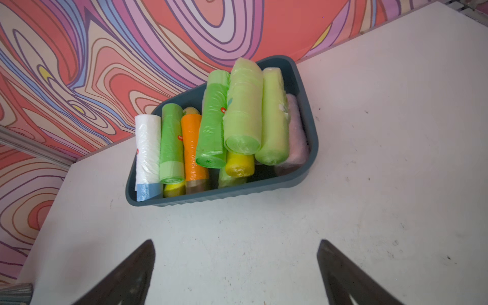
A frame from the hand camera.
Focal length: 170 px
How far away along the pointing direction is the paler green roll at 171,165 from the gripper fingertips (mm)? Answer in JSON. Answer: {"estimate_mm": 198}
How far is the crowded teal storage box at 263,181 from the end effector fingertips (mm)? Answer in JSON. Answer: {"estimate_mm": 137}
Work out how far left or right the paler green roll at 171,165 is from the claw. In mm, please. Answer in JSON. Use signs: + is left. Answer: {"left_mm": 115}
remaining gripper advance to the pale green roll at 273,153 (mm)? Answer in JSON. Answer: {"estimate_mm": 145}
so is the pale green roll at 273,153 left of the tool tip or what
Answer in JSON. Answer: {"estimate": false}
